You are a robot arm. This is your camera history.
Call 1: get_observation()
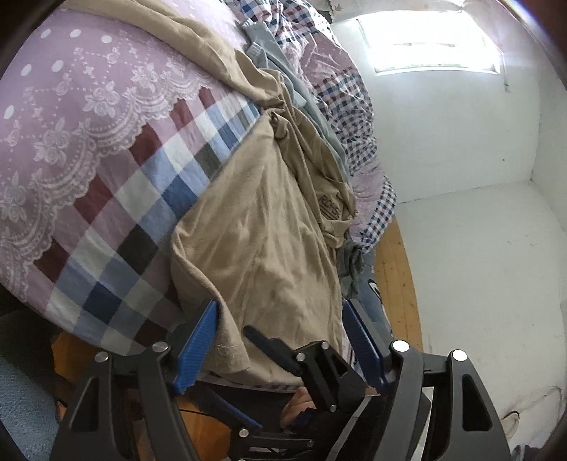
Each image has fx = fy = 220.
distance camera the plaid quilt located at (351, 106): about 82.0 cm
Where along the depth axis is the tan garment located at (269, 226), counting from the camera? about 24.3 cm
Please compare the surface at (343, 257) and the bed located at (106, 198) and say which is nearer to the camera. the bed located at (106, 198)
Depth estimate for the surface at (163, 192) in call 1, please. about 13.2 cm
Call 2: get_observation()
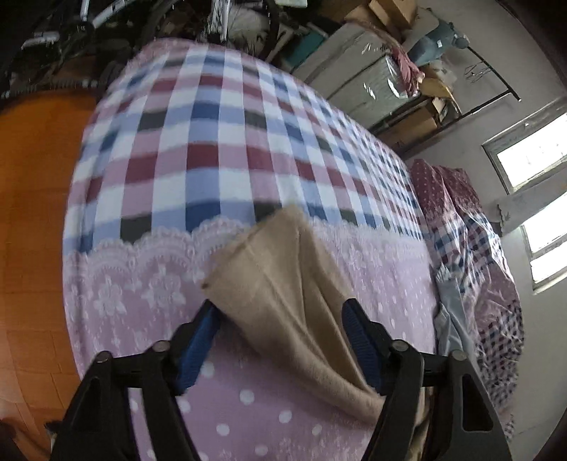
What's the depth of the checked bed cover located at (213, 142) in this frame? about 14.6 cm
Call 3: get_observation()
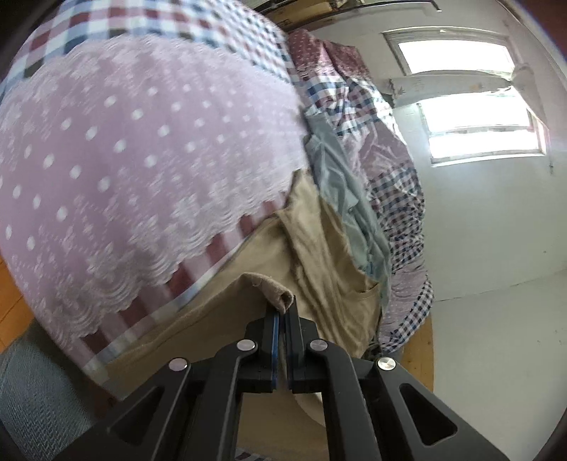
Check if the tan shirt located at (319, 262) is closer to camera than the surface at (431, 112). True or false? true
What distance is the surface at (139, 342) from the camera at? about 14.3 cm
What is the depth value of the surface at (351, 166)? about 65.8 cm
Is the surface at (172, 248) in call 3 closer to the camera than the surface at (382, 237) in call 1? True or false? true
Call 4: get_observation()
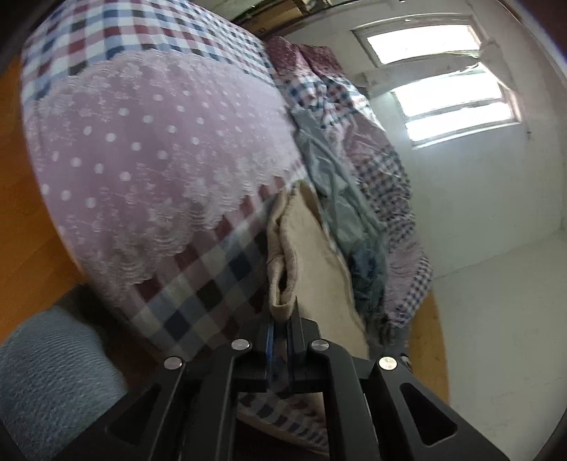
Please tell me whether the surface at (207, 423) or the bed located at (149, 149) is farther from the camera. the bed located at (149, 149)
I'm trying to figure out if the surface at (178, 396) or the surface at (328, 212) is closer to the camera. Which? the surface at (178, 396)
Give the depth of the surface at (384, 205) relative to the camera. about 102.6 cm
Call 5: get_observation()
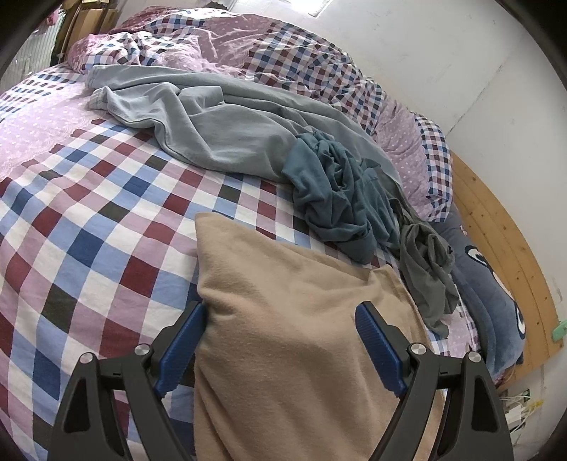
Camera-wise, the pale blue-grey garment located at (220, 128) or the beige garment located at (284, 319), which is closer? the beige garment
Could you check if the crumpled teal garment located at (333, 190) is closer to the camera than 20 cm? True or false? false
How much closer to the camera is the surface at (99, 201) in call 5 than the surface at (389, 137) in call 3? 63.1 cm
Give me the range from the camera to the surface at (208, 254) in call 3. about 18.9 cm
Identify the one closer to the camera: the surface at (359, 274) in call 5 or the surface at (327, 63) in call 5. the surface at (359, 274) in call 5
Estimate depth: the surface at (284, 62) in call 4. about 57.6 cm
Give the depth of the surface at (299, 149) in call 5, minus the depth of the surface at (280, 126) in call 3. -6.3 cm
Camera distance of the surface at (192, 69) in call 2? about 15.8 cm
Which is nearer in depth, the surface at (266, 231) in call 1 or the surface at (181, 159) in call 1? the surface at (181, 159) in call 1
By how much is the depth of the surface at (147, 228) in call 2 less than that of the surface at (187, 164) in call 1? 3.3 cm
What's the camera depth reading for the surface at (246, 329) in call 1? about 15.4 cm
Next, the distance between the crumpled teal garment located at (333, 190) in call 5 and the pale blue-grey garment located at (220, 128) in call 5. about 18.8 cm
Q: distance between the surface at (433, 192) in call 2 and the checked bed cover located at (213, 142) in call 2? about 68.3 cm
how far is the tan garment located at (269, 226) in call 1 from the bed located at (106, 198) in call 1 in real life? about 17.1 cm
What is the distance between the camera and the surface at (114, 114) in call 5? about 21.7 cm
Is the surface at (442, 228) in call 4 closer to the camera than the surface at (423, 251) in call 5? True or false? false
